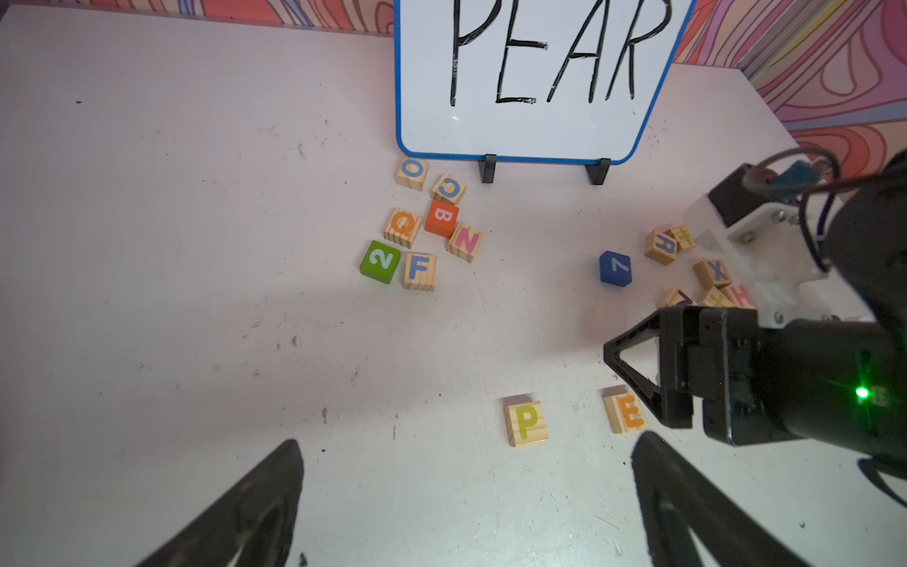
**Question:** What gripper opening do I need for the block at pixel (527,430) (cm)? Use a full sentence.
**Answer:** The real-world width of the block at pixel (527,430) is close to 3.2 cm.

